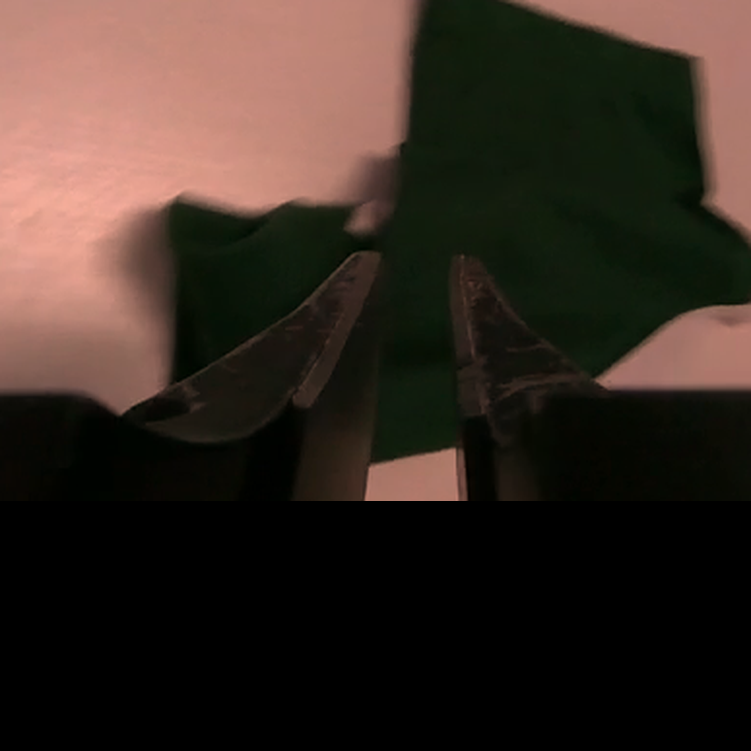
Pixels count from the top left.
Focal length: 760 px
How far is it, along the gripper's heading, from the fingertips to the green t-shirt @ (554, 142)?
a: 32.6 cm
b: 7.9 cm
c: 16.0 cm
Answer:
c: 16.0 cm
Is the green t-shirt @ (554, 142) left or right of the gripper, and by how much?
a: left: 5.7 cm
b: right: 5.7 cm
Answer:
b: right: 5.7 cm
